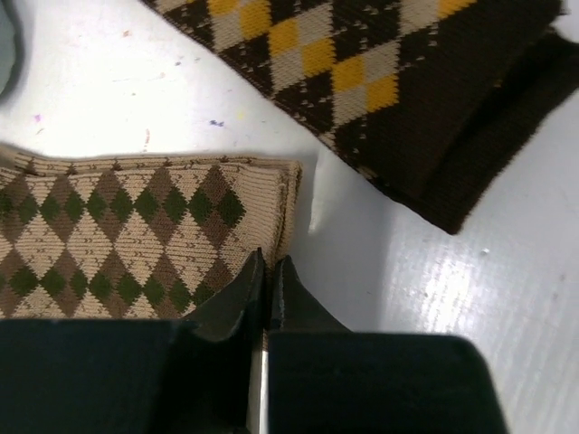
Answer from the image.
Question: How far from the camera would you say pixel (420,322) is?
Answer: Approx. 14.1 cm

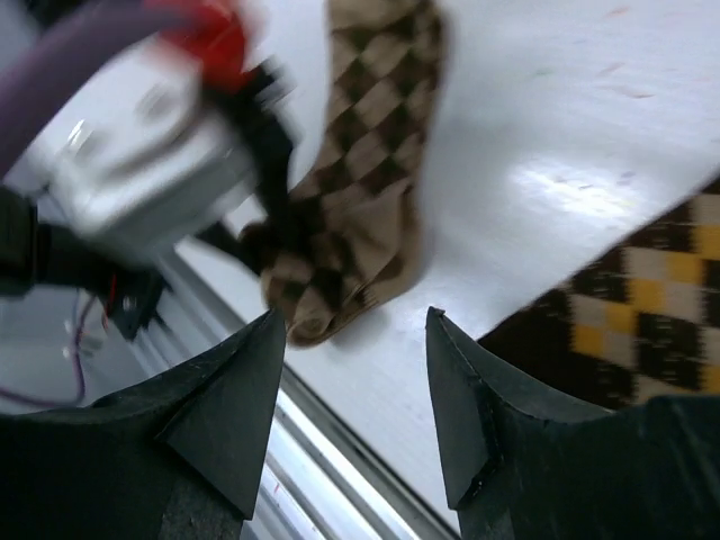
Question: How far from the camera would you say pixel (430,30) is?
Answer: Approx. 24.8 cm

